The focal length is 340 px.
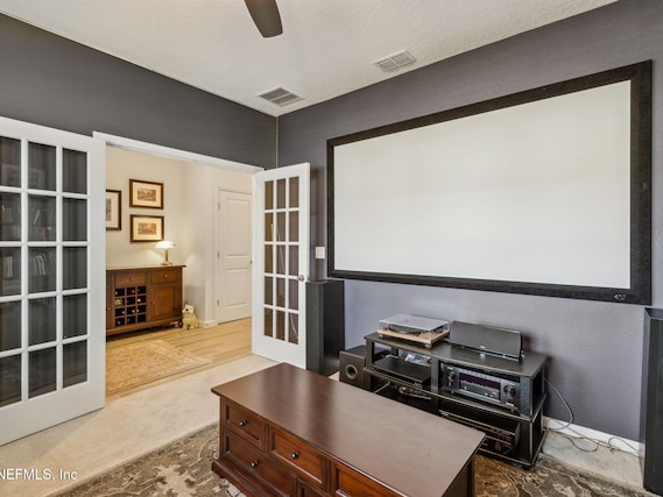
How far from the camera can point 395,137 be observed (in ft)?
10.2

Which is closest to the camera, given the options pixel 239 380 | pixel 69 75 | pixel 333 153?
pixel 239 380

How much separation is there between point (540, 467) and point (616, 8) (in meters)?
2.83

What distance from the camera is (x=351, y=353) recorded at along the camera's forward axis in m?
2.92

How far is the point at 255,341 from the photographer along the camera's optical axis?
392 centimetres

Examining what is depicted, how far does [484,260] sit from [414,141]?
3.84 feet

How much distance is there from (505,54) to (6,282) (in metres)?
3.81

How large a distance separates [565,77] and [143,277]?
507 centimetres

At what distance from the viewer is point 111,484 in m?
1.78

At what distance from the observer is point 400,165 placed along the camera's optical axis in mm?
3080

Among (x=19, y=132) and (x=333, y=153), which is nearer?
(x=19, y=132)

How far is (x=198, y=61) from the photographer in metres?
2.79

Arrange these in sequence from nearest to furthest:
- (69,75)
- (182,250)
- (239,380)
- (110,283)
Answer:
1. (239,380)
2. (69,75)
3. (110,283)
4. (182,250)

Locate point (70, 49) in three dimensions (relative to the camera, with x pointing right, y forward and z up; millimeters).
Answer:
(-1941, 2475, 1482)

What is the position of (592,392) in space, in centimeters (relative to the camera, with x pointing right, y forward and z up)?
(170, 228, -94)

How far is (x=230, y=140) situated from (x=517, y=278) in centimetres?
299

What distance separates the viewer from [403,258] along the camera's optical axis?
3.06 metres

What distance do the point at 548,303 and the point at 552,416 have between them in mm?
778

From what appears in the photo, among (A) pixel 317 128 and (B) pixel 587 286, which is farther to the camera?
(A) pixel 317 128

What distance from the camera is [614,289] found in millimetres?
2175

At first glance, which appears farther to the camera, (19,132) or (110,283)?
(110,283)

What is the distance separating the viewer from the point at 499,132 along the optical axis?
2577mm

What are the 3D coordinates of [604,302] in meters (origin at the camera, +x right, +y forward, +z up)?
(1.73, 2.22, -0.34)
